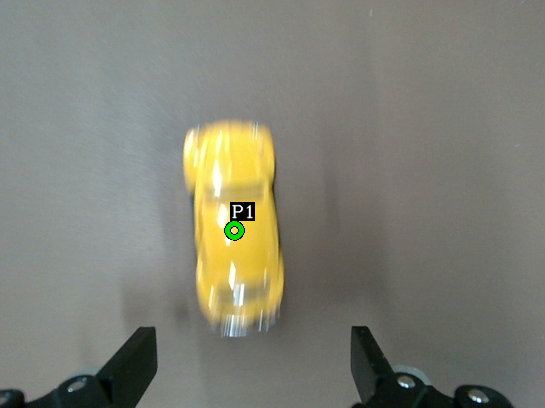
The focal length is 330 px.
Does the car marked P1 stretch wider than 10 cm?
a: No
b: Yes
a
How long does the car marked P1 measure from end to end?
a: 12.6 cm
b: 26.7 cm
a
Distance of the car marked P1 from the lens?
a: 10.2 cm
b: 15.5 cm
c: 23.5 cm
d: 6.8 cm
b
